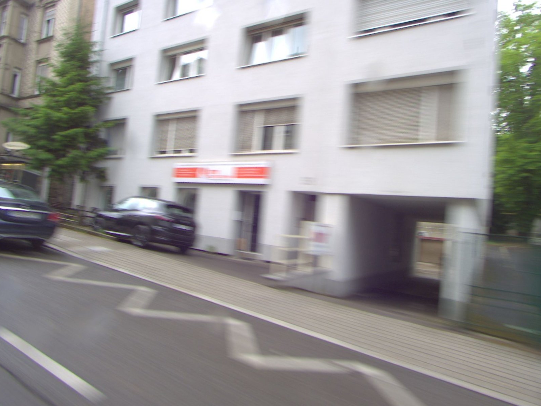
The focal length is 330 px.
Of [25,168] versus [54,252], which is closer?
[54,252]

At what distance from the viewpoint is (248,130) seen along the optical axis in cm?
1279

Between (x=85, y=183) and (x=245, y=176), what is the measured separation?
994 centimetres

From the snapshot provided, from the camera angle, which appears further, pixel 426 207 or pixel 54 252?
pixel 426 207

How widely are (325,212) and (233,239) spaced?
397cm

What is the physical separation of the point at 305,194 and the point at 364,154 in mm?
2941

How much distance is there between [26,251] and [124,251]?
6.90 ft

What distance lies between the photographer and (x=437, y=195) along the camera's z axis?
8387 millimetres

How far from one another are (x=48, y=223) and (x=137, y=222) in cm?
288

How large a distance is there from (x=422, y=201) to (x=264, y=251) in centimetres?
532

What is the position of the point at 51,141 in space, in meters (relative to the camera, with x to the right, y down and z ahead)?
(-9.81, -2.64, 15.56)

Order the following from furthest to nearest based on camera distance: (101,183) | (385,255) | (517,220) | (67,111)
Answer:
(517,220) → (101,183) → (67,111) → (385,255)

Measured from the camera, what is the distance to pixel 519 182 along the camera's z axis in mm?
28338

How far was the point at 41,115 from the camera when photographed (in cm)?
1452

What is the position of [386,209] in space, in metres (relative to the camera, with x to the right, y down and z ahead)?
(4.87, 0.26, 13.71)

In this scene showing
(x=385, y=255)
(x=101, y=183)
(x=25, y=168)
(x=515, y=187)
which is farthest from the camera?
(x=515, y=187)

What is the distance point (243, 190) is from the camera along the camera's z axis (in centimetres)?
1227

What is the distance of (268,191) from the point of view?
11.7 m

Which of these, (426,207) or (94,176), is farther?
(94,176)

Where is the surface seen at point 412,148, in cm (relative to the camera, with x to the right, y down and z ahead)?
(381, -140, 881)

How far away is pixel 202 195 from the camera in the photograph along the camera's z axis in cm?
1328

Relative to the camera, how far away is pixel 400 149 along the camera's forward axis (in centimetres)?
897

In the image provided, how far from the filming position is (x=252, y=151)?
12.5m
